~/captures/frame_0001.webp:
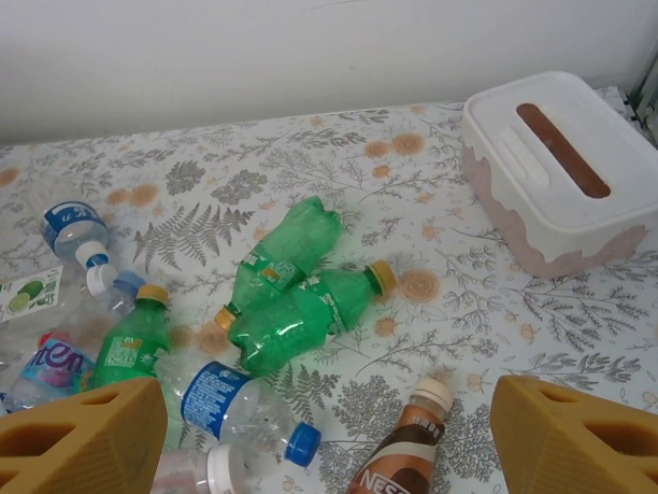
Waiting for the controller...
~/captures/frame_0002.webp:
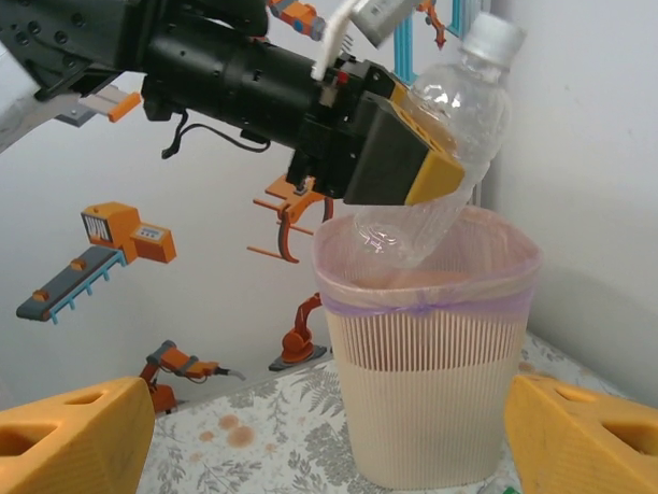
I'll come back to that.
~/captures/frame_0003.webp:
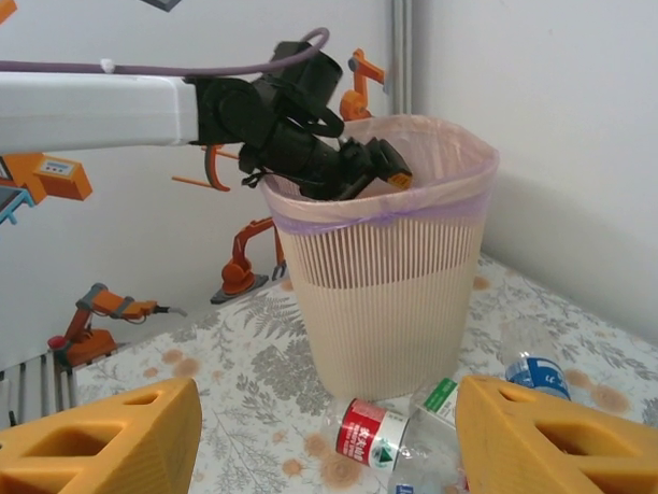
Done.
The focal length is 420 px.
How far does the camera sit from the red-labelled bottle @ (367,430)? 44.6 cm
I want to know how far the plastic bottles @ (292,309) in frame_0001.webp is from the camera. 37.7 cm
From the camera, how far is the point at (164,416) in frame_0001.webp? 9.5 cm
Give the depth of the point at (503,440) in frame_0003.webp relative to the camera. 7.2 cm
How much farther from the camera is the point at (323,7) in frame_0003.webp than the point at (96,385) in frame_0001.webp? 32.8 cm
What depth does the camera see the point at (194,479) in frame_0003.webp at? 48.6 cm
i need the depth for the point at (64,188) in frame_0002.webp 60.0 cm
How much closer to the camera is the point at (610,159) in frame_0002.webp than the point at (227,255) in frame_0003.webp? 15.5 cm
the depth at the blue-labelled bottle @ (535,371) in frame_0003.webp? 49.1 cm
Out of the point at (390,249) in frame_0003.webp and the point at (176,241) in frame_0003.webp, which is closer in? the point at (390,249) in frame_0003.webp
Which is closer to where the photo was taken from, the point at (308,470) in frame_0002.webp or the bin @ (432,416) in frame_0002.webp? the bin @ (432,416) in frame_0002.webp
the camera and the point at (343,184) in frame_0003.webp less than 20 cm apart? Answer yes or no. no
